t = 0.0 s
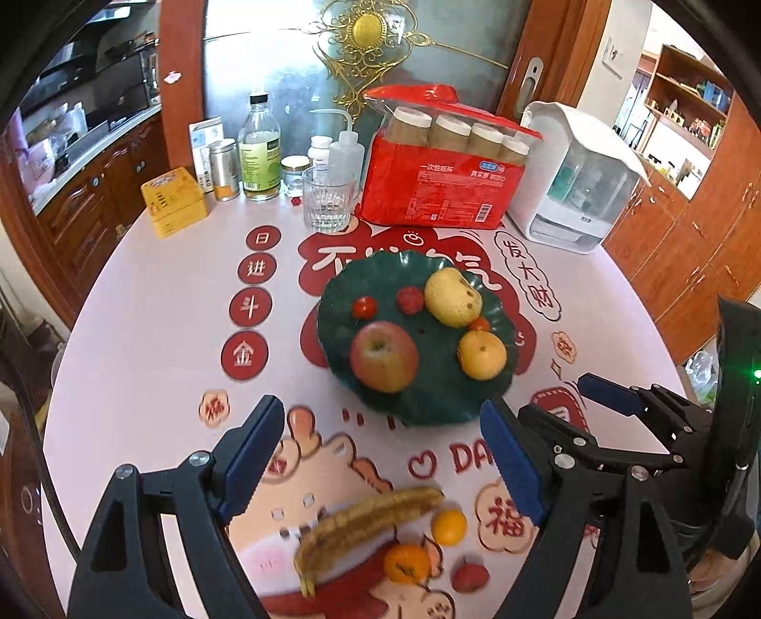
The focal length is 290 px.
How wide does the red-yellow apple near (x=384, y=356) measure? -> 6.7 cm
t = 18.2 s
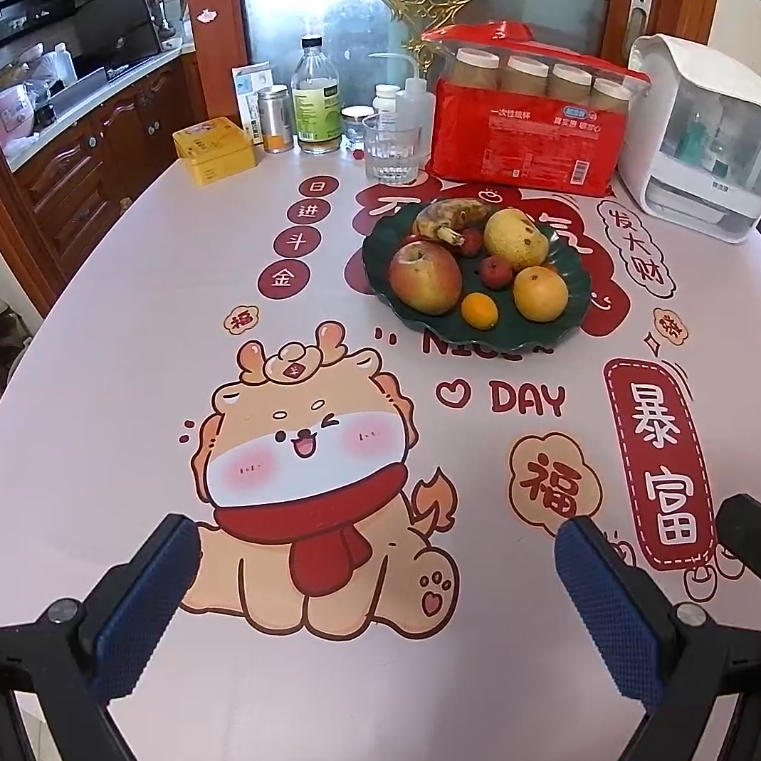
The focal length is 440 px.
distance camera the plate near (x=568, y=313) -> 39.0 cm
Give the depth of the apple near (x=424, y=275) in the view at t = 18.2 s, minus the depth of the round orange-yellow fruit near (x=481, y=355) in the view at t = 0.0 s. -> 7.6 cm
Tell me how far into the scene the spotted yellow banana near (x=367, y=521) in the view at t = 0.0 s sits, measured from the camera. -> 19.2 cm
